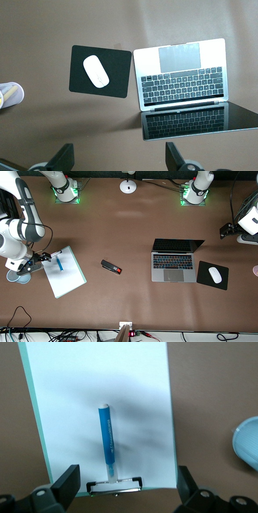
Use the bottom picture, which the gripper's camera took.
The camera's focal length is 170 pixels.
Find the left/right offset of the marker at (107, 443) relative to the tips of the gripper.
Left: 4.1 cm
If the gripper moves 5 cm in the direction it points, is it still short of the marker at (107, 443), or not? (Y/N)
Y
